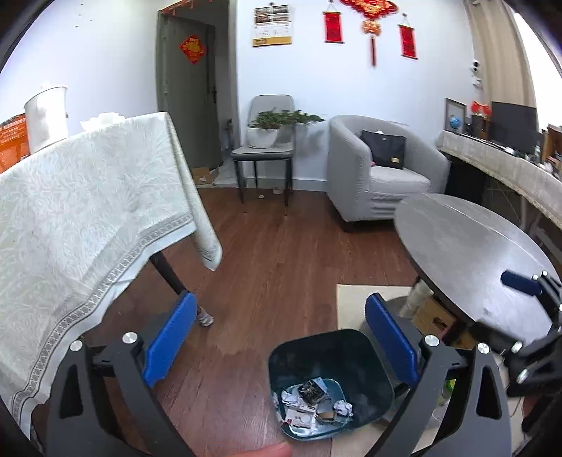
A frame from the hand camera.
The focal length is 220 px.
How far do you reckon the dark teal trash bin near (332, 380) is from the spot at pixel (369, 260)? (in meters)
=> approximately 0.661 meters
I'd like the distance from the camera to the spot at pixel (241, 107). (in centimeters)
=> approximately 156.2 centimeters
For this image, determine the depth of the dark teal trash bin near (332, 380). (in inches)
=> approximately 21.3 inches
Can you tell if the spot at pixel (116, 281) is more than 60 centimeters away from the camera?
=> no
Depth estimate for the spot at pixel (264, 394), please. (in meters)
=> approximately 0.519 meters
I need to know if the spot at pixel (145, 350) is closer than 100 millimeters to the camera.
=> yes
